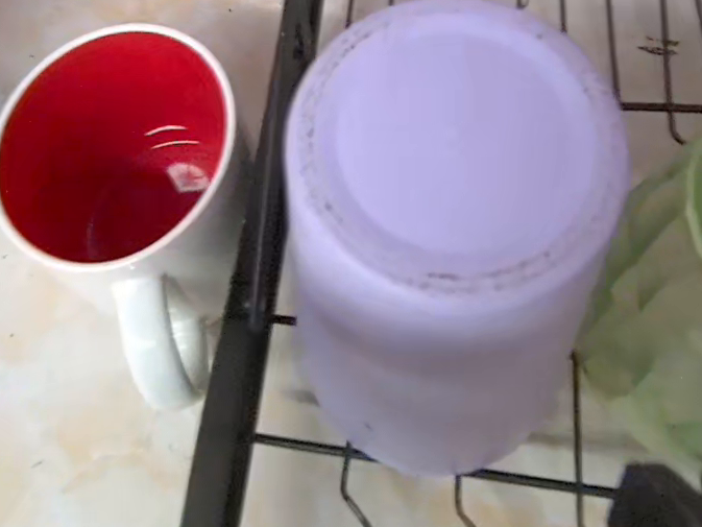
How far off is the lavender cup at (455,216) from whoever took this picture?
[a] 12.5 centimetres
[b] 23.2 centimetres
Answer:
a
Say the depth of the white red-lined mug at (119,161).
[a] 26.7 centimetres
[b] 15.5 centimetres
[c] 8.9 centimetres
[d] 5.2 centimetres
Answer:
a
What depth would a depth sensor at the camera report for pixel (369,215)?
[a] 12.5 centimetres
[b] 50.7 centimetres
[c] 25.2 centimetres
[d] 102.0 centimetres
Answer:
a
